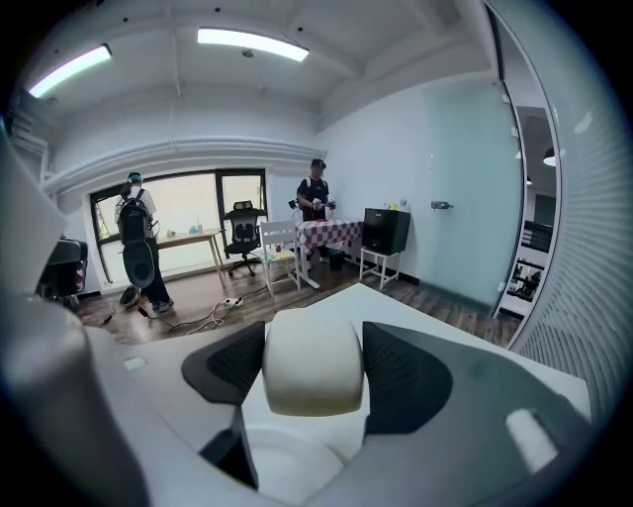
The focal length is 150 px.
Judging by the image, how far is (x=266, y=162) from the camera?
8.335 feet

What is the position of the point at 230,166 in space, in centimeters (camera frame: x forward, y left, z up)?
(227.3, 153.7, 151.3)

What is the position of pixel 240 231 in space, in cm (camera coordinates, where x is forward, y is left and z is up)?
(249.1, 134.6, 34.6)

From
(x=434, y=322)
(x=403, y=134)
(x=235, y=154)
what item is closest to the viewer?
(x=434, y=322)

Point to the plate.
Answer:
(288, 464)

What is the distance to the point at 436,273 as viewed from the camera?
1.448 meters

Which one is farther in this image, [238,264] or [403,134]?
[238,264]

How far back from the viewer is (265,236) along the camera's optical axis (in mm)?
1423

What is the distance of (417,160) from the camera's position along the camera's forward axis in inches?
53.25

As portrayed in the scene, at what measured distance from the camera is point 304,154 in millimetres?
2619

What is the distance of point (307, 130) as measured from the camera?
8.510 ft

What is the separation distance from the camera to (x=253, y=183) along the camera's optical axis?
276.8cm

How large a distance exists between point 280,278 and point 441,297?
6.989 feet

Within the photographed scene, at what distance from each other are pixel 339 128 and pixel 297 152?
2.936ft

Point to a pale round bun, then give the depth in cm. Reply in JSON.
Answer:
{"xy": [314, 361], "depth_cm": 6.8}

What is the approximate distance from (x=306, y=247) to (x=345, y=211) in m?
1.388

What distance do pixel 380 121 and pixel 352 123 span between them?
0.557m

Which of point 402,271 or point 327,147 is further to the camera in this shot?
point 327,147

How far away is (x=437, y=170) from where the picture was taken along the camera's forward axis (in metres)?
1.208
